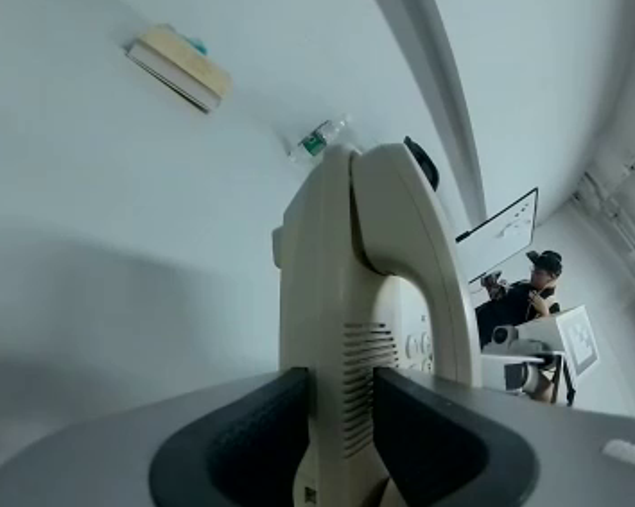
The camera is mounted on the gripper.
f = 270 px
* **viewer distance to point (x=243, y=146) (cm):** 63.3
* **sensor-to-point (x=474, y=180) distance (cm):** 189.3
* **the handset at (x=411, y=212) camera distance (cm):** 11.0
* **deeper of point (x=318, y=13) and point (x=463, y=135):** point (x=463, y=135)
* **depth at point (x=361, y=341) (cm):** 11.2
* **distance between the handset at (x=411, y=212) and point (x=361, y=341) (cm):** 6.0
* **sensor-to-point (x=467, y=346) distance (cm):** 9.9
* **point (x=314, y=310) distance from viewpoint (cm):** 11.4
